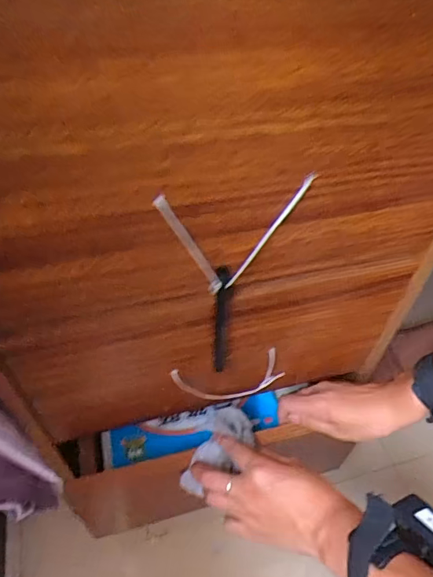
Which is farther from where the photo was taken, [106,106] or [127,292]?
[127,292]

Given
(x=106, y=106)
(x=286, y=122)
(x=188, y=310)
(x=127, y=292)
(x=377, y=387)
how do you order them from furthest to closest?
(x=377, y=387)
(x=188, y=310)
(x=127, y=292)
(x=286, y=122)
(x=106, y=106)

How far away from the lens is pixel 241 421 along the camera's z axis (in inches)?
18.36

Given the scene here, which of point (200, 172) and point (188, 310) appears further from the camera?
point (188, 310)

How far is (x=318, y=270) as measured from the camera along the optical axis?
342mm

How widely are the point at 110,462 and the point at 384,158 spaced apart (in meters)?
0.43

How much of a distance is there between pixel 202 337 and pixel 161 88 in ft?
0.69

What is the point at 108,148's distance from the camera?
0.708 ft

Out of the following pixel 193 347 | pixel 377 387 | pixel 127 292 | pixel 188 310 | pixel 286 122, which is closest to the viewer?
pixel 286 122

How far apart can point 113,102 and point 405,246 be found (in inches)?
9.99

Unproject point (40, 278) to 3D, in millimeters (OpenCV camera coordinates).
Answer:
(-110, -6, 269)

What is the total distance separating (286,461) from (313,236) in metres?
0.22

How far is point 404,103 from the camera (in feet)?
0.80

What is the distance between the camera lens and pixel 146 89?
0.20 metres

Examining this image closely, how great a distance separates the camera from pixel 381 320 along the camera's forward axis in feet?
1.40

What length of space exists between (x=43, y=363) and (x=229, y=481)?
0.658 ft

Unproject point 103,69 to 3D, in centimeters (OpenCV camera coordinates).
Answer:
(-4.9, -9.6, 18.9)

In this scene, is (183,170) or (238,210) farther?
(238,210)

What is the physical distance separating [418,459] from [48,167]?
773 mm

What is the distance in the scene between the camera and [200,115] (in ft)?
0.71

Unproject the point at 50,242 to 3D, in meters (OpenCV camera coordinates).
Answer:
(-0.096, -0.026, 0.248)

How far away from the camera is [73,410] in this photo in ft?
1.29

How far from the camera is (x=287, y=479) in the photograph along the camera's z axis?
0.38 metres
